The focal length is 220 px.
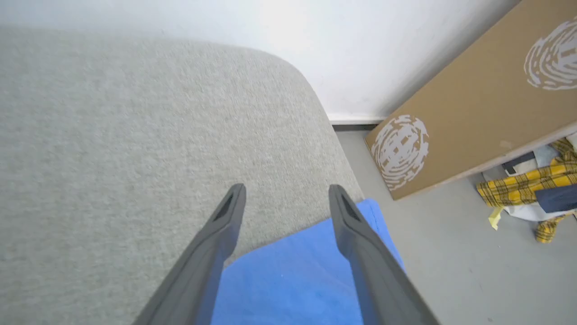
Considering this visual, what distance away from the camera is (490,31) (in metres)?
0.431

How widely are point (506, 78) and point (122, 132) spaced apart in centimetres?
63.7

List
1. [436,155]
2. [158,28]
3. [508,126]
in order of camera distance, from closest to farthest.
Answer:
[158,28] → [508,126] → [436,155]

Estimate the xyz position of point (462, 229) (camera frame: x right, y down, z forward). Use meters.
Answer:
(0.589, 0.232, 0.728)

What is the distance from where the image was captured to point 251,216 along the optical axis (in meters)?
0.163

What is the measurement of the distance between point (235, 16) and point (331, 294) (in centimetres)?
36.4

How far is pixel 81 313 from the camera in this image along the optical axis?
4.06 inches

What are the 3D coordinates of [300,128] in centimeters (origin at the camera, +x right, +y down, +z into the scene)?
(1.4, -3.5, 23.5)

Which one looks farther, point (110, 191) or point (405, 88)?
point (405, 88)

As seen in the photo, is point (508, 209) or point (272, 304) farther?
point (508, 209)

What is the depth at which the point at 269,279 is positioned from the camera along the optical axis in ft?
0.468

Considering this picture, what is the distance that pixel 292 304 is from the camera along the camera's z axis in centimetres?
14.1

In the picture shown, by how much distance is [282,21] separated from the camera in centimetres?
34.8

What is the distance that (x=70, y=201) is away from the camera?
4.89 inches

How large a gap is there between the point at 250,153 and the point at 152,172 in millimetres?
75

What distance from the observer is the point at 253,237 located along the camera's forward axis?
0.156 meters

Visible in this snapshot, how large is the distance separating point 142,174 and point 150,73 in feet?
0.338
